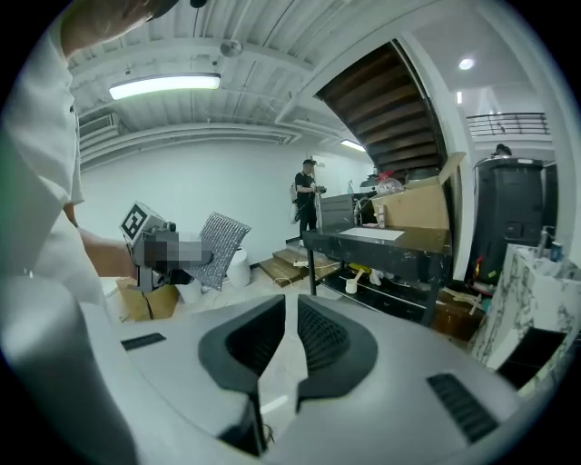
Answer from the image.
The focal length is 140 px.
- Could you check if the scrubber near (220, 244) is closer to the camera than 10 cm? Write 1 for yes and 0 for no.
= 0
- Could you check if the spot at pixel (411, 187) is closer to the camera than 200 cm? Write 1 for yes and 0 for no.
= 1
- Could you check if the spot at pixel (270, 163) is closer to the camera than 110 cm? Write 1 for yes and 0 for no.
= 0
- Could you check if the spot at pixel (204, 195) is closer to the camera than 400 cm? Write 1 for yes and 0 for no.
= 1
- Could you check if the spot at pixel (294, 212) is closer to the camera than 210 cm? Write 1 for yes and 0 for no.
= 0
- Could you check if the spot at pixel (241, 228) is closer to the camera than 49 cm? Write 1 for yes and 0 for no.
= 1
